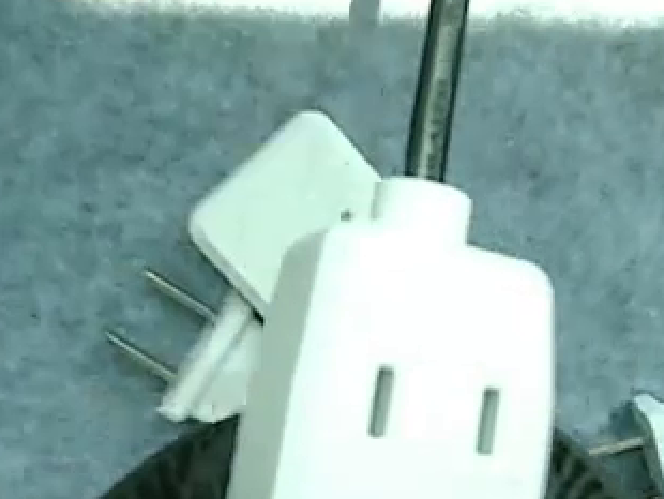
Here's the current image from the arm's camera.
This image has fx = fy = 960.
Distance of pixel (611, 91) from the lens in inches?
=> 7.5 inches
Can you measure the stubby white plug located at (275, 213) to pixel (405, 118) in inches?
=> 1.4 inches
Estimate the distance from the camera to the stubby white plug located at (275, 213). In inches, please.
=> 6.6 inches
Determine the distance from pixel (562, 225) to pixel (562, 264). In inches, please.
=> 0.3 inches
